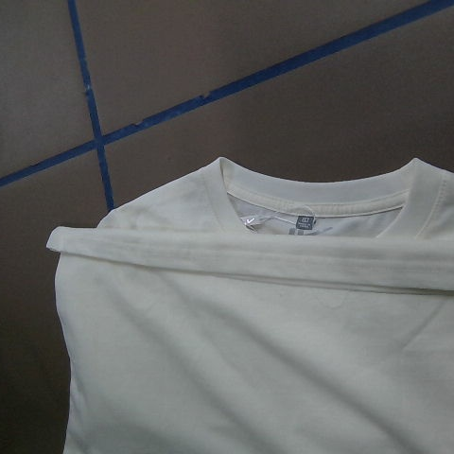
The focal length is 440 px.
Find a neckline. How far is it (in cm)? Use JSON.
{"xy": [412, 188], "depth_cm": 33.1}
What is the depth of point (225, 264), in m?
0.39
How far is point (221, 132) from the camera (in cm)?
39.5
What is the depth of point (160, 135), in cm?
42.2
